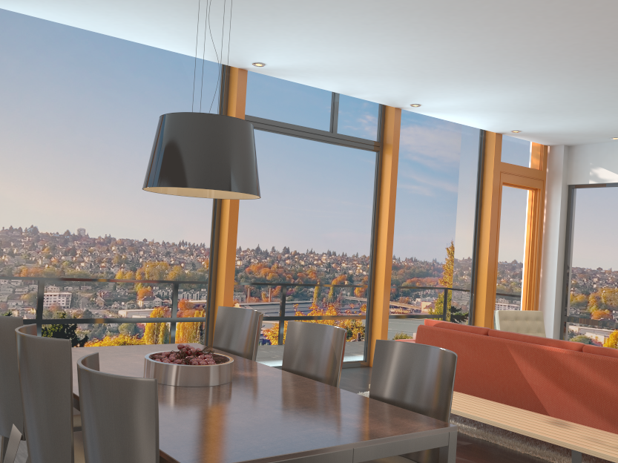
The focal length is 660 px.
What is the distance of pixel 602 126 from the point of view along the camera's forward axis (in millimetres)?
8387

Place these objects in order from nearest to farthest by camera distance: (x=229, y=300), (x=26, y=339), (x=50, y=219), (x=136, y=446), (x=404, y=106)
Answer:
(x=136, y=446) → (x=26, y=339) → (x=50, y=219) → (x=229, y=300) → (x=404, y=106)

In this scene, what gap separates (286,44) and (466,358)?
120 inches

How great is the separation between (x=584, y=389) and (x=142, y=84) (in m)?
4.55

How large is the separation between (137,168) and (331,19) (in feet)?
7.66

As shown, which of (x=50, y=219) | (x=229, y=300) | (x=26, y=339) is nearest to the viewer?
(x=26, y=339)

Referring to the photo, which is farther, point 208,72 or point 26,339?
point 208,72

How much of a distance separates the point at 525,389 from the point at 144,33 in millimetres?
4222

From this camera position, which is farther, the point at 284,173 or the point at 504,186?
the point at 504,186

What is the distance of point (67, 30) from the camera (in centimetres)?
576

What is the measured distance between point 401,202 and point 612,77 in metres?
2.89

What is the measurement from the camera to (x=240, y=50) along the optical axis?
604cm

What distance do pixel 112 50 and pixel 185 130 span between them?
11.6ft

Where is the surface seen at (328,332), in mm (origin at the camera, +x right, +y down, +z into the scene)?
(103, 544, 3527)

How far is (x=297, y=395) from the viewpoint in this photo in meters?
2.93

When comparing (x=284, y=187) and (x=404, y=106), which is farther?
(x=404, y=106)

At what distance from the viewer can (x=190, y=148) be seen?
9.55 feet

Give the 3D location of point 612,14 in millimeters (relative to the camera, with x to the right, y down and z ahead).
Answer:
(2125, -1520, 4702)

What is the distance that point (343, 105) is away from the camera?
304 inches

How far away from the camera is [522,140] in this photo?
9.74 m

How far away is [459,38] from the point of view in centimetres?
537

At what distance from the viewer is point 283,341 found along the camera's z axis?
726 centimetres

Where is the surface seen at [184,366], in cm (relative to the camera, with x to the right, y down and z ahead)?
(-56, 61, 295)
